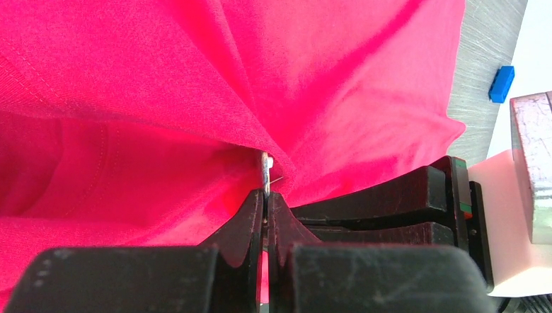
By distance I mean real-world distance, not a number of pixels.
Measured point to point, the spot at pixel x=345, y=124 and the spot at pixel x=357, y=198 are 14 cm apart.
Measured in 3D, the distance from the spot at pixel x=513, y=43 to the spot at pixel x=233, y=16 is 69 cm.
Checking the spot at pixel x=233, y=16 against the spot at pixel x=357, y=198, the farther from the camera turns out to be the spot at pixel x=233, y=16.
